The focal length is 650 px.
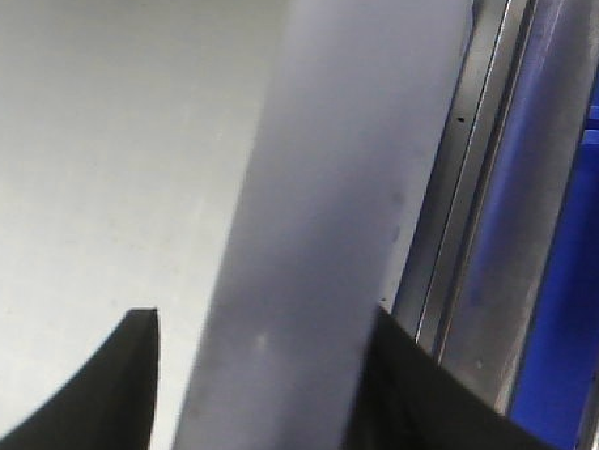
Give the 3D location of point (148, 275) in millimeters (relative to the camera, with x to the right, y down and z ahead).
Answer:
(-67, 22, 286)

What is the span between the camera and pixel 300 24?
0.242 ft

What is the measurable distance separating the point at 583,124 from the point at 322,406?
226mm

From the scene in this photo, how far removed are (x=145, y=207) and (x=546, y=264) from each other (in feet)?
0.558

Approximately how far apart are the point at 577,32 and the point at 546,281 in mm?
105

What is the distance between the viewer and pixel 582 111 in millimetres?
276

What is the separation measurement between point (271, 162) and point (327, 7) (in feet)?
0.062

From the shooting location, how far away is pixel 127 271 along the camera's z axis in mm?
286

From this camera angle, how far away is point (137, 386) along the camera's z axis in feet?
0.334

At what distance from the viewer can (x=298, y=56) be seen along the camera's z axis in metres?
0.074

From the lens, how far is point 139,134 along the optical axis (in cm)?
28.5

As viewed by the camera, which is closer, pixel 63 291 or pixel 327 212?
pixel 327 212

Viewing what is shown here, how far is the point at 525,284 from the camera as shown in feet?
0.901

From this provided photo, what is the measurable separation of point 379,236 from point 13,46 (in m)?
0.280

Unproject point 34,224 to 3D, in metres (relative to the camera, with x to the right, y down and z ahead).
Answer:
(-0.123, 0.000, 0.298)

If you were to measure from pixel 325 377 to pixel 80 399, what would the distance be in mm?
33

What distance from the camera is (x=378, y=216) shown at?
0.253 ft

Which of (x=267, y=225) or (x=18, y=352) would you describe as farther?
(x=18, y=352)

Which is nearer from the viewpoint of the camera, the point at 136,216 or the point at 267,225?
the point at 267,225

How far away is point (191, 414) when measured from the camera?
88 millimetres

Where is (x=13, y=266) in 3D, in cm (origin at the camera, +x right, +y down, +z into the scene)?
(-13.4, 2.0, 30.0)
